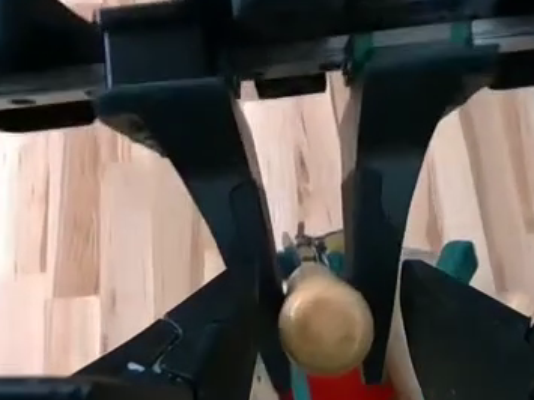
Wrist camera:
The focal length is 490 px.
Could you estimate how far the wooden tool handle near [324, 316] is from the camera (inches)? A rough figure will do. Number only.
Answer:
3
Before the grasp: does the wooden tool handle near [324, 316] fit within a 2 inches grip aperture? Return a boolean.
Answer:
True
